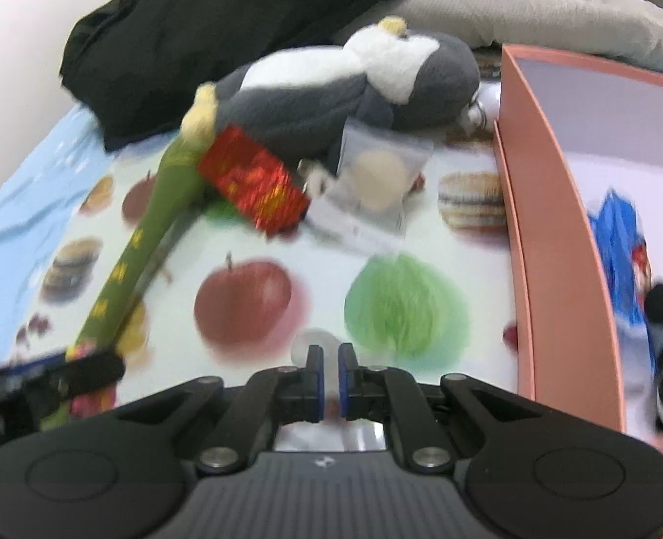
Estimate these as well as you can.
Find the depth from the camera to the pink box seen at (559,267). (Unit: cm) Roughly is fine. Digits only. 16
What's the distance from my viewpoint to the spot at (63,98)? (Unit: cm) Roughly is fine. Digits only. 111
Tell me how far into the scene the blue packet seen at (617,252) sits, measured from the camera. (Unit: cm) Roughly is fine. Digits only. 18
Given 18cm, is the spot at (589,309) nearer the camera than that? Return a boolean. True
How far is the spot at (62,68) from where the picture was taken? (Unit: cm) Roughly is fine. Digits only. 46
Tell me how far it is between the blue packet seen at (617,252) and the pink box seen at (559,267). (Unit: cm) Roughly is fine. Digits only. 7
